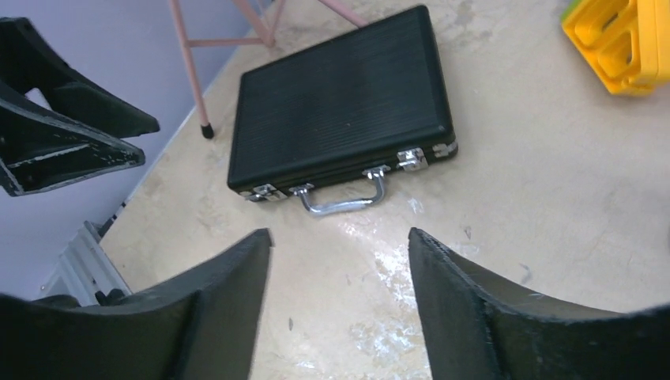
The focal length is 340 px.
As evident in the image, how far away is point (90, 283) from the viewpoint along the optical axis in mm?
602

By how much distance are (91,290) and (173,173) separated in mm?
245

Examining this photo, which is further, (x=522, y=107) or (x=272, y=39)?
(x=272, y=39)

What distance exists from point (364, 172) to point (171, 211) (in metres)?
0.366

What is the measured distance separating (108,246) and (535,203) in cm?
69.1

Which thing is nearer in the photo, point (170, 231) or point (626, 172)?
point (626, 172)

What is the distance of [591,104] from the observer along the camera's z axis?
0.371 meters

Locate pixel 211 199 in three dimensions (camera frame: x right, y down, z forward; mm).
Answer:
(-212, 7, 558)

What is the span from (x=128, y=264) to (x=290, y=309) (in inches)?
13.41

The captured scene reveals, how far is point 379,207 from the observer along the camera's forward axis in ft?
1.411

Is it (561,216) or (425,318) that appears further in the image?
(561,216)

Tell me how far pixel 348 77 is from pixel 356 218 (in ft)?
0.591

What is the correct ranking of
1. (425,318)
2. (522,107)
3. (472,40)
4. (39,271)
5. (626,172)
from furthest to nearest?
(39,271) → (472,40) → (522,107) → (626,172) → (425,318)

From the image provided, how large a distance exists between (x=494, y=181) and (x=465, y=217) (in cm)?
5.2

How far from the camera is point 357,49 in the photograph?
0.454 metres

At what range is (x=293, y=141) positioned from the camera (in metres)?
0.442

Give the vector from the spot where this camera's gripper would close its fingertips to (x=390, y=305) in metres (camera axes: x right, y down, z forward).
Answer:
(0.057, 0.097, 0.232)

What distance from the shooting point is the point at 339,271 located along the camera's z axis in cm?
42.0

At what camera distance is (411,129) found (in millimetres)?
377

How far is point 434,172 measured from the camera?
1.368 feet

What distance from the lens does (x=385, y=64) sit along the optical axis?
1.396 ft

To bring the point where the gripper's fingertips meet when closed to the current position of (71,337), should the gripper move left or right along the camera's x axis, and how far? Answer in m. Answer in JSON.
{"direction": "left", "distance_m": 0.033}

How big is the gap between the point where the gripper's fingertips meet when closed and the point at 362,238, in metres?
0.279

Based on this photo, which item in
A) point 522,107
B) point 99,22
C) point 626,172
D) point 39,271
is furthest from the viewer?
point 39,271

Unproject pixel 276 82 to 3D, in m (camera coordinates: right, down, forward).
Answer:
(-0.095, -0.162, 0.498)

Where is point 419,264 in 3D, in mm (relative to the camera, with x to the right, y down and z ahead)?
(30, 27, 131)

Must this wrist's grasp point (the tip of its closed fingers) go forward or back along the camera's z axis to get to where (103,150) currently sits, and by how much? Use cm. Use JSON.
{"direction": "forward", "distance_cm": 10.3}
